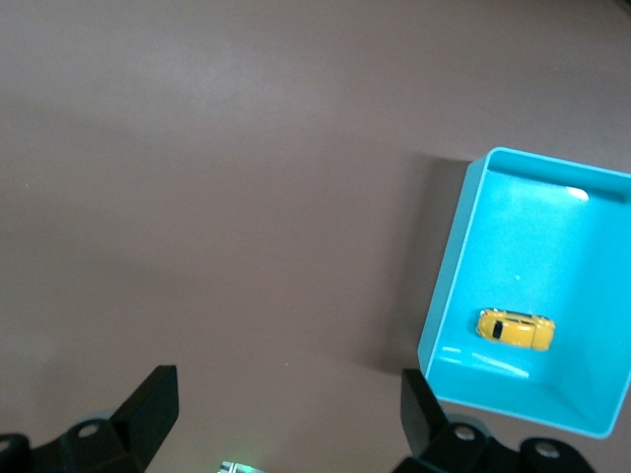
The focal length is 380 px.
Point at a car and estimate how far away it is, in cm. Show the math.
Pixel: (516, 329)
Edge pixels: (477, 322), (553, 335)
Apparent size = √((553 − 477)² + (335 − 322)²) = 77 px
Real size ≈ 10.4 cm
Depth = focal length × real size ÷ apparent size = 380 × 10.4 ÷ 77 = 51.3 cm
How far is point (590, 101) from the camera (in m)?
0.512
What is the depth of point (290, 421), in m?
0.611
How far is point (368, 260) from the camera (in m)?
0.566
